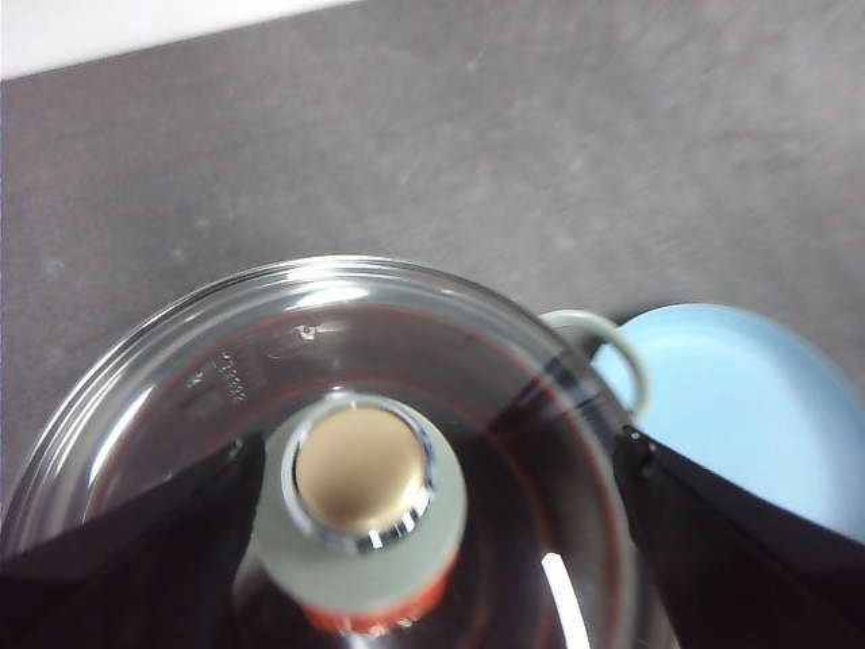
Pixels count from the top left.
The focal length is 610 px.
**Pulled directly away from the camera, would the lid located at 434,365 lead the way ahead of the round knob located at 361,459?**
Yes.

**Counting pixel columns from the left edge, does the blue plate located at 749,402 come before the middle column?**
No.

